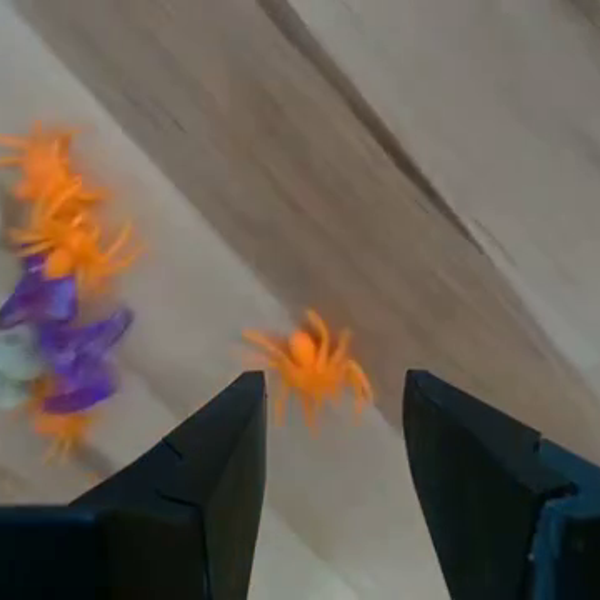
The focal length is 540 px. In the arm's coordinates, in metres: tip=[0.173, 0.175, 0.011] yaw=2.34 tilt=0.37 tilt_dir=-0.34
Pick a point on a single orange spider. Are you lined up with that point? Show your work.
Single orange spider: pixel (309, 362)
Going straight down, the gripper lands at: (366, 339)
Offset right in the image ≈ -0.013 m
Offset up in the image ≈ -0.009 m
Image right, in the arm's axes = (cos(yaw), sin(yaw)) = (cos(2.34), sin(2.34)) = (-0.696, 0.718)
Image up, in the arm's axes = (-sin(yaw), cos(yaw)) = (-0.718, -0.696)
Move = offset right · image right + offset up · image up = -0.013 · (-0.696, 0.718) + (-0.009) · (-0.718, -0.696) = (0.016, -0.003) m
New position = tip + move = (0.173, 0.175) + (0.016, -0.003) = (0.189, 0.172) m
Distance to move = √(0.016² + (-0.003)²) = 0.016 m
Lined up (within 0.02 m)? 0.016 < 0.02, so yes
